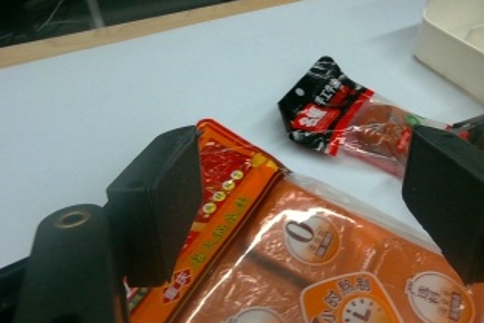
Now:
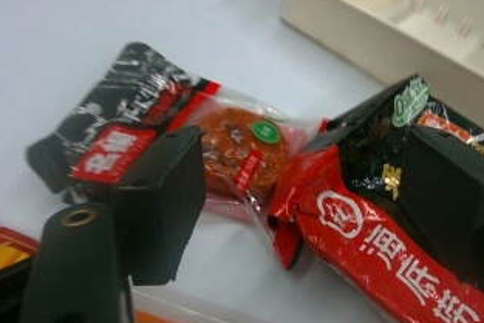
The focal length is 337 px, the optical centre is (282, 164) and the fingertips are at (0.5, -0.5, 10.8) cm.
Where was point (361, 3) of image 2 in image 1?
out of view
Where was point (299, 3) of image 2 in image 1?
[433, 46]
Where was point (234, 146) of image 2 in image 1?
[393, 125]
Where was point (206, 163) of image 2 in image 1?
[375, 131]
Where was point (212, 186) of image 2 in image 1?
[377, 146]
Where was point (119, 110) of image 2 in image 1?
[313, 96]
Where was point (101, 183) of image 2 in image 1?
[311, 132]
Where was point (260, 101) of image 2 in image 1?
[401, 106]
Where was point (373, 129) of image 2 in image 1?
out of view
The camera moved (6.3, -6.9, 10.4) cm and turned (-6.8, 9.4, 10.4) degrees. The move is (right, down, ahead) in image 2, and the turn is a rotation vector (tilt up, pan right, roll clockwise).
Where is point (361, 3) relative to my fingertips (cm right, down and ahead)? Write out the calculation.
Same point in image 1: out of view, so can't triangulate
Depth by eye: about 29.3 cm
Right of the camera = (x - centre x) * depth / focal length = (361 - 282) * 29.3 / 337 = 6.9 cm
Down from the camera = (y - centre y) * depth / focal length = (3 - 164) * 29.3 / 337 = -14.0 cm
Offset = (right, down, depth) - fingertips = (6.9, -14.0, 29.3) - (0.5, -0.5, 10.8) = (6.4, -13.5, 18.5) cm
Between the fingers? no
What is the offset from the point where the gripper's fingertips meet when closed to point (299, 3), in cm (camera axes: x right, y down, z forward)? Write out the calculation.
Same point in image 1: (433, 46)
Lens distortion: small
Without the rotation = (433, 46) rotated by (6.8, -9.4, -10.4) degrees = (350, -14)
Disparity in x = 350 - 299 = 51 px
Pixels from centre = 350 - 282 = 68 px
Depth = (focal length * move right - pixels from centre * move ahead) / disparity = (337 * 6.3 - 68 * 10.4) / 51 = (2123.1 - 707.2) / 51 = 1415.9 / 51 = 27.8 cm
Right of the camera = (x - centre x) * depth / focal length = (299 - 282) * 27.8 / 337 = 1.4 cm
Down from the camera = (y - centre y) * depth / focal length = (3 - 164) * 27.8 / 337 = -13.3 cm
Offset = (right, down, depth) - fingertips = (1.4, -13.3, 27.8) - (0.5, -0.5, 10.8) = (0.9, -12.8, 17.0) cm
Between the fingers? no
